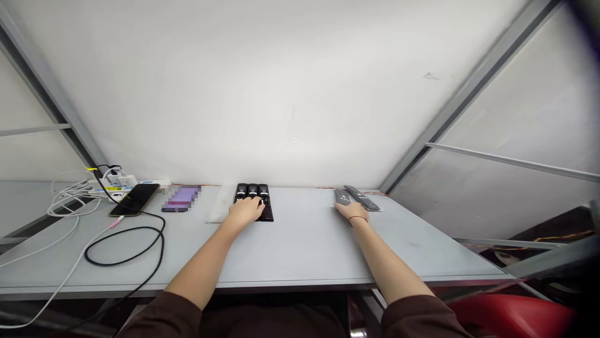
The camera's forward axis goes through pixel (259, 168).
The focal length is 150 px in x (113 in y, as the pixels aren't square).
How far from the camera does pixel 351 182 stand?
65.8cm

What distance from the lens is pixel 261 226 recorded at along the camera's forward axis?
0.44m

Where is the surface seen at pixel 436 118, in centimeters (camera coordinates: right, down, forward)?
(58.3, -22.0, 48.9)

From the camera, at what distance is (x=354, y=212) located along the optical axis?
42.2cm

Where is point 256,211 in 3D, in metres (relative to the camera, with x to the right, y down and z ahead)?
(-0.006, 0.135, 0.362)

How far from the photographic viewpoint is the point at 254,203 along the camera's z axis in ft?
1.24

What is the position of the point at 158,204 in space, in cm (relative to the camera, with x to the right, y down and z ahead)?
(-31.5, 14.5, 46.6)

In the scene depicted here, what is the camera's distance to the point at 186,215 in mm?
444

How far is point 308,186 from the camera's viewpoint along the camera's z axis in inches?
25.24

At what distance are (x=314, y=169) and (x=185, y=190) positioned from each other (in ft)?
1.74

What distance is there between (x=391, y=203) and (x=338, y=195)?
0.20 m

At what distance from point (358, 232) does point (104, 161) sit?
84.3 cm

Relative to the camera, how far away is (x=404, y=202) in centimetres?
66.6

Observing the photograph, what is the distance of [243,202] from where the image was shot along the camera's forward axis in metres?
0.37

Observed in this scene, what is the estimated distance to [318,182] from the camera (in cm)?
64.4
